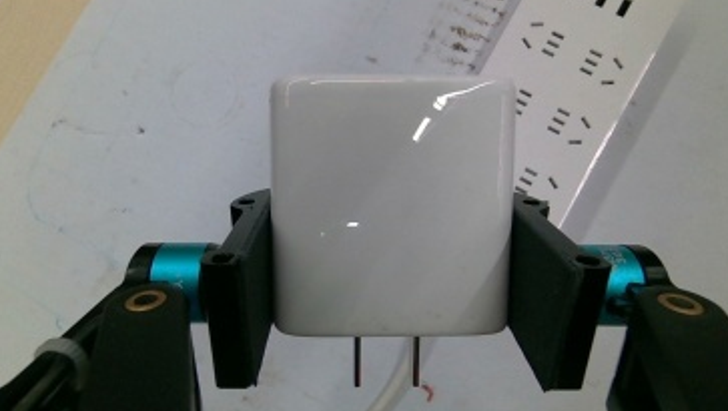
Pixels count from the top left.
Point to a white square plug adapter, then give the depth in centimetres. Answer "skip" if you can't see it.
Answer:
column 388, row 205, 9.1cm
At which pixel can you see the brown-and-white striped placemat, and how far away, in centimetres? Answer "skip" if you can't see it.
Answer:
skip
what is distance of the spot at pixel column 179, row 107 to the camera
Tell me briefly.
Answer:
About 31.2cm.
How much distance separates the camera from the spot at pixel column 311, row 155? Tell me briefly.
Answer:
Roughly 9.0cm.
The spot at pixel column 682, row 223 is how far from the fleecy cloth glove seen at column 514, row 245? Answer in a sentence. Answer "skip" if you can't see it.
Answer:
skip
